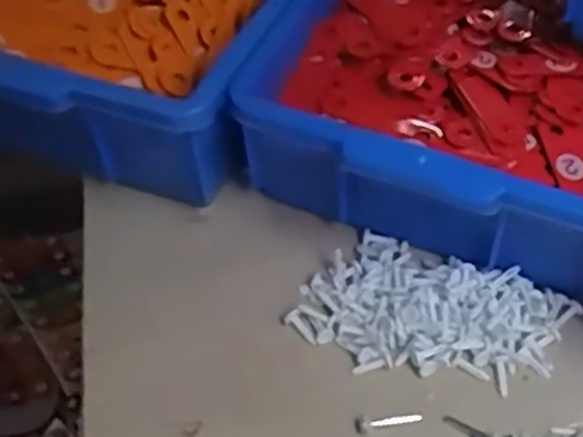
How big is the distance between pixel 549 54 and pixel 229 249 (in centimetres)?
24.2

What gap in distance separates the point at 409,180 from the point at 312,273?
0.315 feet

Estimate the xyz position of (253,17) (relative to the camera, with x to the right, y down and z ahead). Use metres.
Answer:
(-0.021, -0.121, 0.493)

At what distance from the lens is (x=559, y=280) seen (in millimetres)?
469

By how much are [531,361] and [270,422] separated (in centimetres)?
15.2

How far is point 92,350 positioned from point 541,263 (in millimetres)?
262

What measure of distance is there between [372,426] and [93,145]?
238 millimetres

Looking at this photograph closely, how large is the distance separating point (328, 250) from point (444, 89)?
0.424ft

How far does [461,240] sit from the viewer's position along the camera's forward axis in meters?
0.478

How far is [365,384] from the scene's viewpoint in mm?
454

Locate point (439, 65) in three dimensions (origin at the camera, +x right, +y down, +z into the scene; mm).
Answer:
(96, -100, 515)

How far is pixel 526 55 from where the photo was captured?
509 millimetres

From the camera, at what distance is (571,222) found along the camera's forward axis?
41.0cm

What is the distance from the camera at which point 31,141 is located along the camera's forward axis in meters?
0.525

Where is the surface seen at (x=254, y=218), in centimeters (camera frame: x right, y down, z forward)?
(-2.1, 0.0, 52.3)

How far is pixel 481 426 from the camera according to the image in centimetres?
43.1

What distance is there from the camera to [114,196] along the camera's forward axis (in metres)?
0.534

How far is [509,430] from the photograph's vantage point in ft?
1.409
